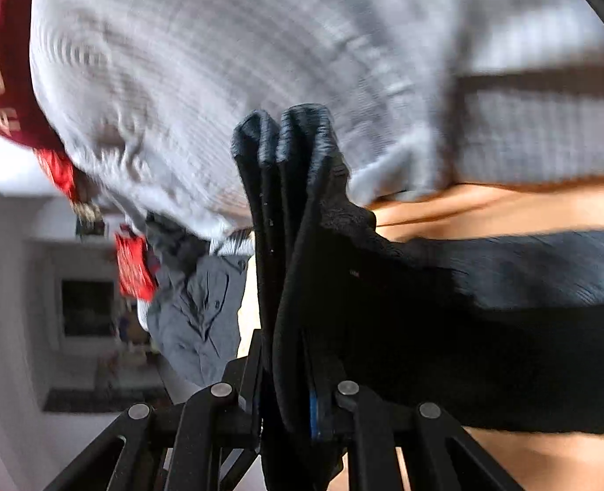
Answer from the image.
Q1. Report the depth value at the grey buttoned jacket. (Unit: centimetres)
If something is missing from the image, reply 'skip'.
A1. 75 cm.

